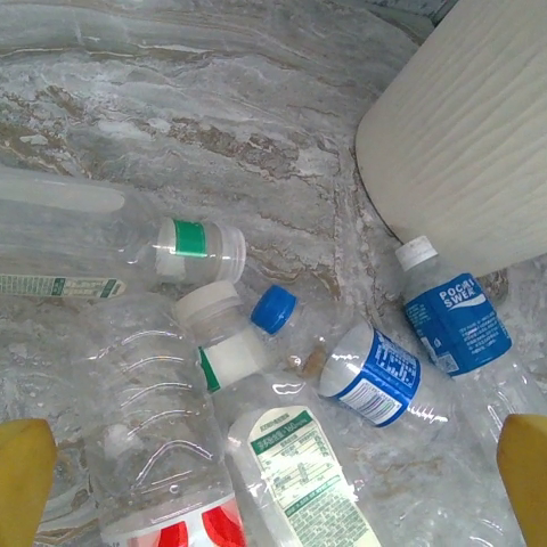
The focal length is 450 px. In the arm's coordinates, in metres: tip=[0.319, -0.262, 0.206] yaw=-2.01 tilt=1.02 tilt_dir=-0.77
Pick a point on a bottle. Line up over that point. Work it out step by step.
Bottle: pixel (17, 233)
Where the gripper would land: (131, 478)
Offset right in the image ~ -0.071 m
Offset up in the image ~ 0.107 m
Image right, in the arm's axes = (cos(yaw), sin(yaw)) = (cos(-2.01), sin(-2.01)) = (-0.425, -0.905)
Image up, in the arm's axes = (-sin(yaw), cos(yaw)) = (0.905, -0.425)
Move = offset right * image right + offset up * image up = -0.071 * (-0.425, -0.905) + 0.107 * (0.905, -0.425) = (0.127, 0.019) m
Target = tip + move = (0.319, -0.262) + (0.127, 0.019) = (0.446, -0.243) m
Length of the move = sqrt(0.127**2 + 0.019**2) = 0.128 m
Lined up before the move (within 0.02 m)? 0.128 >= 0.02, so no
